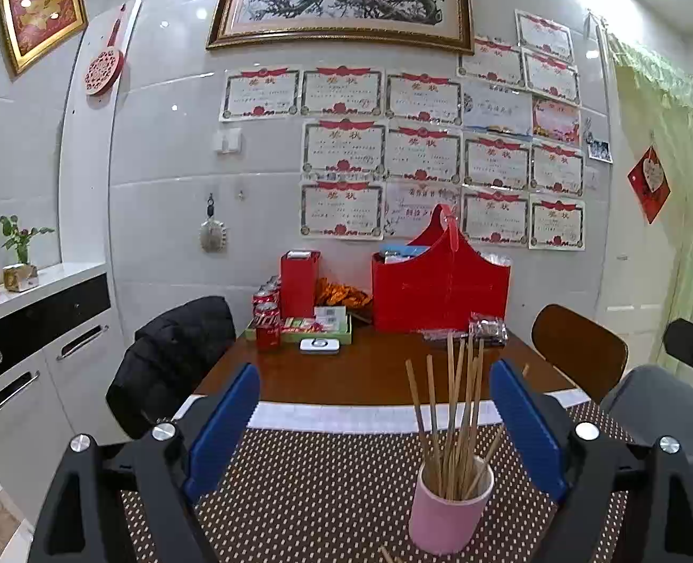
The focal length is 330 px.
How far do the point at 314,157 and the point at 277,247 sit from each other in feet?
1.067

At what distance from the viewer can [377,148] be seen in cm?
101.6

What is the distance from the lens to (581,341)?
0.788 meters

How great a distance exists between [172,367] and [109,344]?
2.479 feet

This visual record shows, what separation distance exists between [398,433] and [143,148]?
4.149ft

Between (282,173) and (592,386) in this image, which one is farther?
(282,173)

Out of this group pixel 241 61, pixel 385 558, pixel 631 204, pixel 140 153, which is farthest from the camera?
pixel 631 204

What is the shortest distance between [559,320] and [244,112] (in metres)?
1.272

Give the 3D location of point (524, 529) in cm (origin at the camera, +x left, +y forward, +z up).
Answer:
(-21.5, 27.8, -31.8)

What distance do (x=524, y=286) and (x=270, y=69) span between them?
4.020ft

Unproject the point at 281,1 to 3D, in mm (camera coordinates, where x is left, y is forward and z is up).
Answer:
(267, 864, 1029)

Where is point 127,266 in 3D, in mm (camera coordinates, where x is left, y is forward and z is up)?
(895, 1117, 57)

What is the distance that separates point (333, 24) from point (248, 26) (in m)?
0.314

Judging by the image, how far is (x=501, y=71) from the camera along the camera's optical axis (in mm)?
927

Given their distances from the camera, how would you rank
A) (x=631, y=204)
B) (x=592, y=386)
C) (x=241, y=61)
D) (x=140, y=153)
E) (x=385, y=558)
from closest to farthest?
(x=385, y=558)
(x=592, y=386)
(x=241, y=61)
(x=140, y=153)
(x=631, y=204)

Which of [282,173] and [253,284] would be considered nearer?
[282,173]

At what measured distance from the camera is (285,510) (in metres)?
0.343

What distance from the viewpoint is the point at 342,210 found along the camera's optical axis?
106.6cm

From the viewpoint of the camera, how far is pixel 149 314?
3.811 ft

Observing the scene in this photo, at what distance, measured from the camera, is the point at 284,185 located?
1.048m

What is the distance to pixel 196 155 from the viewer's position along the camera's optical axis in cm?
102.2

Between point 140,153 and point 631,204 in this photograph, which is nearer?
point 140,153

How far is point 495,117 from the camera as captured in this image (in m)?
0.974
